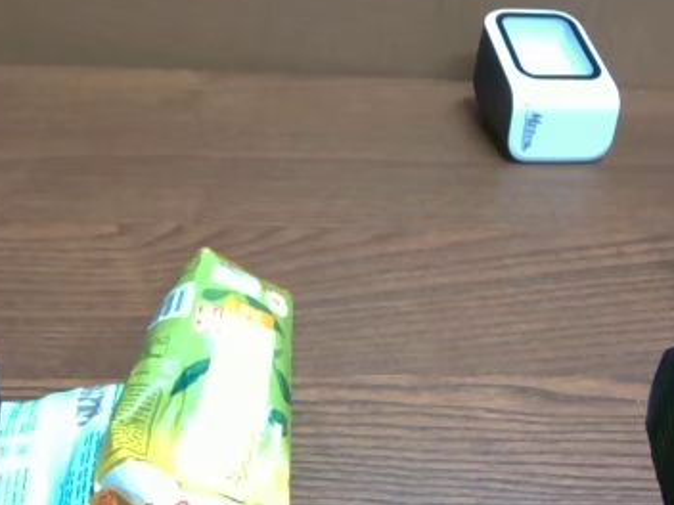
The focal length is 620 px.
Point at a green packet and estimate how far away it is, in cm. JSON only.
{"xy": [198, 448], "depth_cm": 22.2}
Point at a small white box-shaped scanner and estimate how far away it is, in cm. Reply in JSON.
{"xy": [542, 79], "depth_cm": 48.3}
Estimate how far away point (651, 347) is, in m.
0.333
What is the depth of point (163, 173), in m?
0.453
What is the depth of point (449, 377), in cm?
30.9
